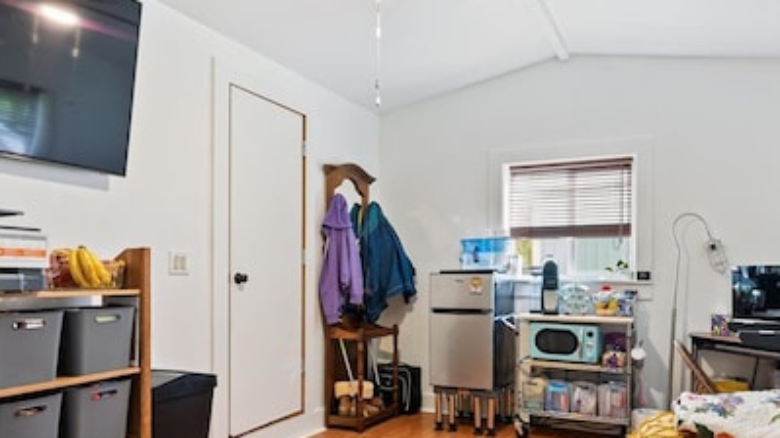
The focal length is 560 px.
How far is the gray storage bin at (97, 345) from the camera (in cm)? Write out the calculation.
Edges: (60, 341), (134, 341)
True size ≈ 29.2 cm
Apparent size = 134 - 60 = 74 px
Distance from the camera = focal length · true size / apparent size = 560 · 29.2 / 74 = 221.0 cm
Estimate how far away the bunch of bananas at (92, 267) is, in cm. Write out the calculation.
Edges: (65, 273), (114, 273)
True size ≈ 19.8 cm
Apparent size = 114 - 65 = 49 px
Distance from the camera = focal length · true size / apparent size = 560 · 19.8 / 49 = 226.3 cm
